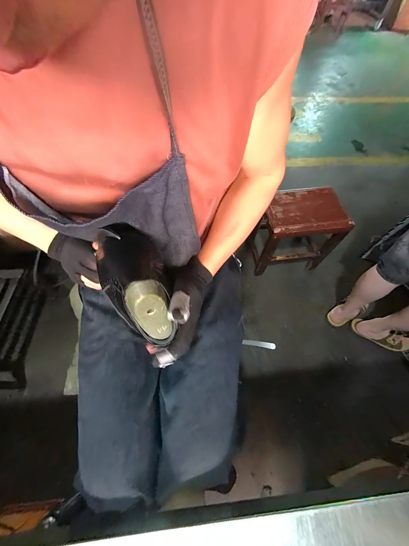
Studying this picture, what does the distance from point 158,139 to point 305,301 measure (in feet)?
4.028

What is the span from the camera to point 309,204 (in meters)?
0.931

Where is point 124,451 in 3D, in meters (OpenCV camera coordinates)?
(-0.112, 0.251, 0.296)

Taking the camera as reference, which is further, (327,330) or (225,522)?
(327,330)

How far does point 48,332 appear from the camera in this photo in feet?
3.682

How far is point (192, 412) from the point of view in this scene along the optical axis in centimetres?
32.8

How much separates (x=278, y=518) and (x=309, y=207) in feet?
3.150

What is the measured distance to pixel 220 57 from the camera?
0.543 ft

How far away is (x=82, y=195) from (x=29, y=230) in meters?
0.203

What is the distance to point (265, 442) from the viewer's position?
2.783ft

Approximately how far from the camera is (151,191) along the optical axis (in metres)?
0.205

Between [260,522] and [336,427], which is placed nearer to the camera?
[260,522]

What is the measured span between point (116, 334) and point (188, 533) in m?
0.282

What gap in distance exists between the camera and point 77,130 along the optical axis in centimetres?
18.0

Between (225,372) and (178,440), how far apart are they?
0.119 meters

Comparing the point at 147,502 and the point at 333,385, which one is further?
the point at 333,385

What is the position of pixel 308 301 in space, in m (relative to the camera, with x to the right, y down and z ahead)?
(0.595, 0.166, 1.205)

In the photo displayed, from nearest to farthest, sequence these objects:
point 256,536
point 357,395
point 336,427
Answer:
1. point 256,536
2. point 336,427
3. point 357,395

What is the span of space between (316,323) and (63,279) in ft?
4.780

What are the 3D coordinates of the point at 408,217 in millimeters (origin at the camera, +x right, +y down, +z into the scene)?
(717, -196, 739)

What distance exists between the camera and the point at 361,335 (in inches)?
41.56

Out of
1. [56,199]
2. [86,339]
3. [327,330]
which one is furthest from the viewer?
[327,330]

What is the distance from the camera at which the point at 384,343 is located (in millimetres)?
1015
